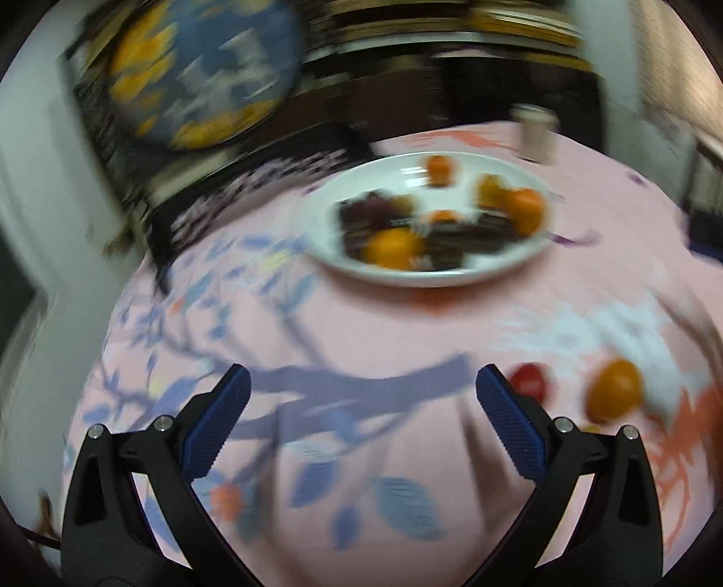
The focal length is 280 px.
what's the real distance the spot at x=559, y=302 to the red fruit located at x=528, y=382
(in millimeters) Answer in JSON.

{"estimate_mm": 86}

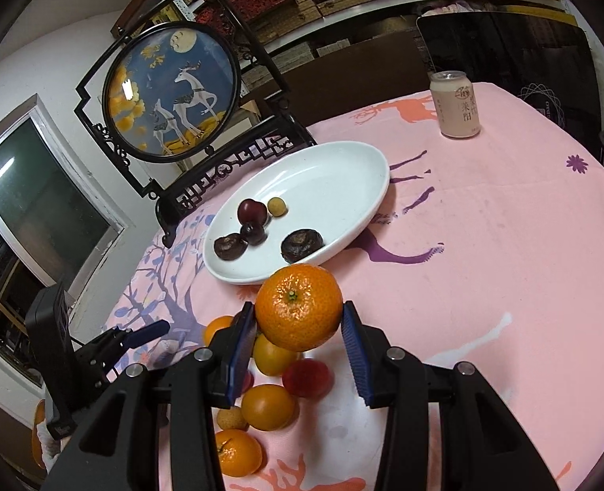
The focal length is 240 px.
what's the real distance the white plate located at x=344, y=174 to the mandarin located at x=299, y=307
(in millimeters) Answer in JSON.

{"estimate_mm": 255}

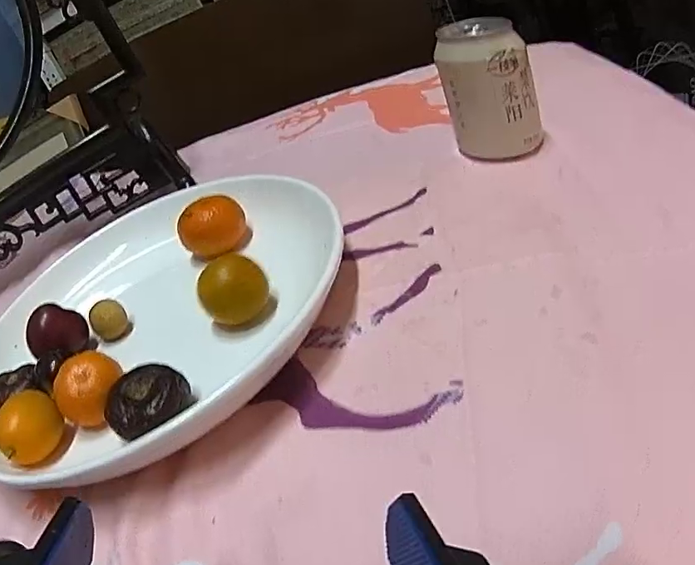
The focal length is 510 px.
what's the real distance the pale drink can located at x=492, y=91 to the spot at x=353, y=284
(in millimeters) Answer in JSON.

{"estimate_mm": 161}

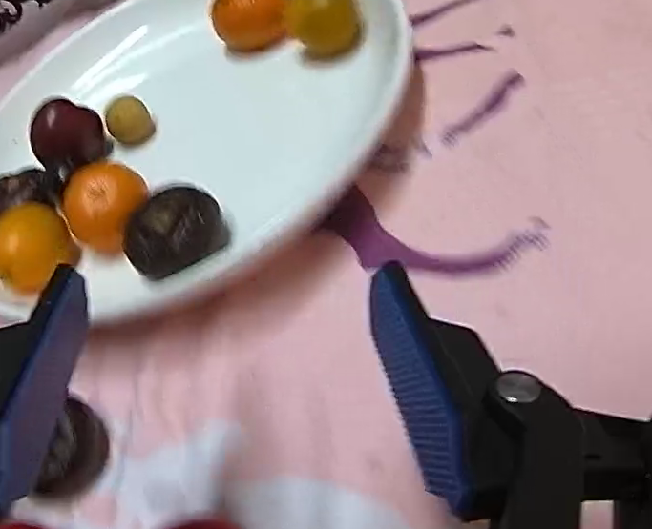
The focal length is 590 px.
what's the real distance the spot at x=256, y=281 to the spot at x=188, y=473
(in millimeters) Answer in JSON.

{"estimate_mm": 78}

